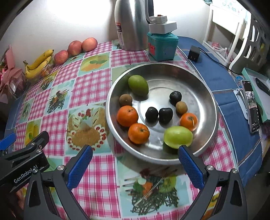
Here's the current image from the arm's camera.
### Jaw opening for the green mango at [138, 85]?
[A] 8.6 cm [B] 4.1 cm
B

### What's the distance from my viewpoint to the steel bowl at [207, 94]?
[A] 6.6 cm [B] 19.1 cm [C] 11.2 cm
B

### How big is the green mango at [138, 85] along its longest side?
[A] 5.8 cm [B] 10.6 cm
A

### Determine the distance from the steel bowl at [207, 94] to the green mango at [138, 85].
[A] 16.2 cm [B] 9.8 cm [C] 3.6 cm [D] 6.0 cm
A

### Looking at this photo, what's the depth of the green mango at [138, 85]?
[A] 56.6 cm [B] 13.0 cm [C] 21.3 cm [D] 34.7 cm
C

